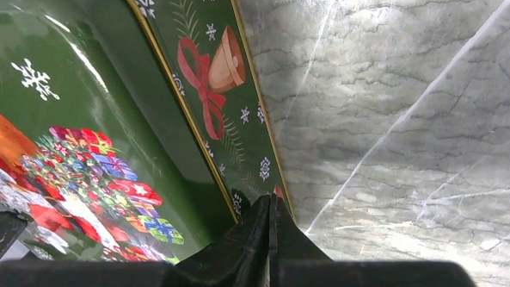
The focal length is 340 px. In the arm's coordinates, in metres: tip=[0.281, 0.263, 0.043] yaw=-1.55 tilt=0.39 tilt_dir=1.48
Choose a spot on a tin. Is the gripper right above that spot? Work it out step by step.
Tin: pixel (77, 129)
Going straight down, the gripper lands at: (294, 158)
Gap right in the picture ≈ -0.041 m
Gap up in the picture ≈ 0.060 m
Picture right, in the arm's axes = (cos(yaw), sin(yaw)) = (cos(-1.55), sin(-1.55)) = (0.021, -1.000)
Picture up, in the arm's axes = (-sin(yaw), cos(yaw)) = (1.000, 0.021)
Move = gap right · picture right + gap up · picture up = -0.041 · (0.021, -1.000) + 0.060 · (1.000, 0.021) = (0.059, 0.042) m
New position = tip + move = (0.281, 0.263) + (0.059, 0.042) = (0.340, 0.305) m
Length of the move = √(0.059² + 0.042²) = 0.072 m
Lined up (within 0.02 m)? 0.072 ≥ 0.02, so no
